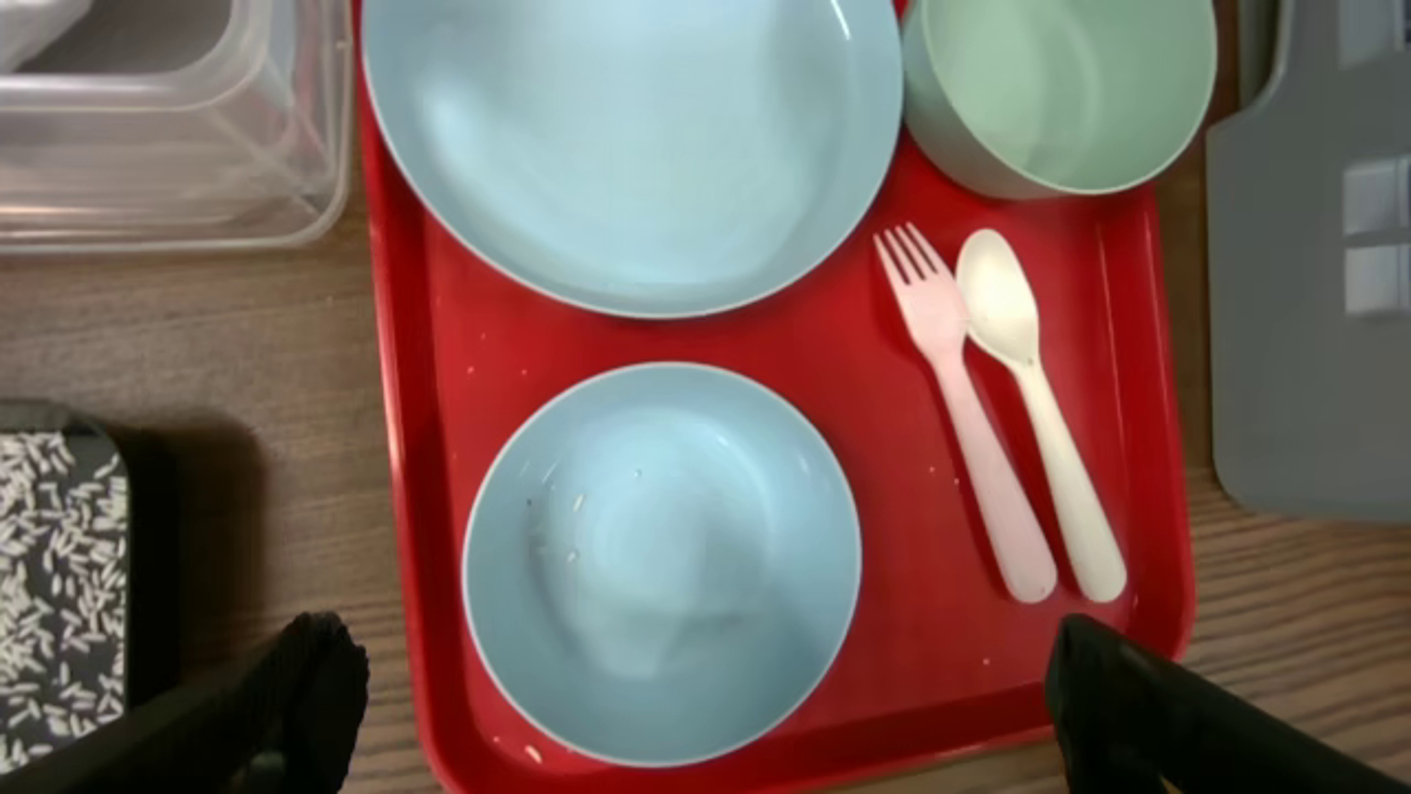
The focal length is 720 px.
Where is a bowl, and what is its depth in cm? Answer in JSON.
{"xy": [664, 561], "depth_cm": 25.5}
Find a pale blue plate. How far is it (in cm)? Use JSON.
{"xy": [644, 142], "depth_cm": 26.1}
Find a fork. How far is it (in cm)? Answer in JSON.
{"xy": [918, 274], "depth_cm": 27.7}
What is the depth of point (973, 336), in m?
0.279
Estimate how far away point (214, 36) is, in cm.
23.5
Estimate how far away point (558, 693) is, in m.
0.221
